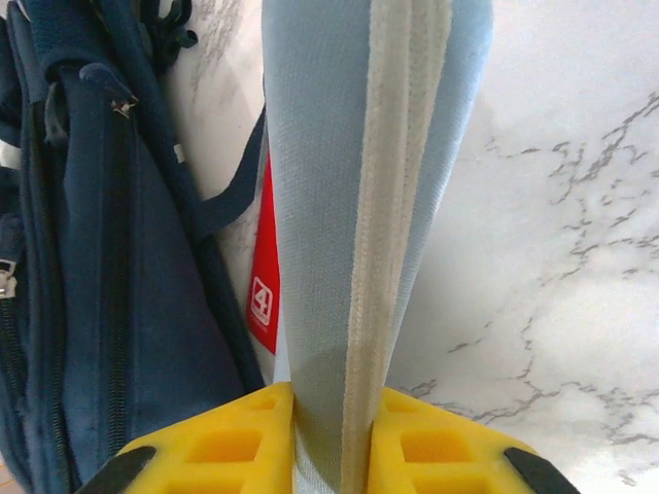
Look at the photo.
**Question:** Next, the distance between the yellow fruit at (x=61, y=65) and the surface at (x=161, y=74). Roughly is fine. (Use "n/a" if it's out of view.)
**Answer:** n/a

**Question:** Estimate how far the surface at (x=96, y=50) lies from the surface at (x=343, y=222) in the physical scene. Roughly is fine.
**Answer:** 231 millimeters

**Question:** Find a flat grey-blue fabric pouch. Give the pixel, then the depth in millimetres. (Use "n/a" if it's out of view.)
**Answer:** (x=360, y=154), 66 millimeters

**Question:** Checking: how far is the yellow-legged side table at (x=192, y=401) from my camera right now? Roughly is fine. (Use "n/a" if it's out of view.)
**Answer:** n/a

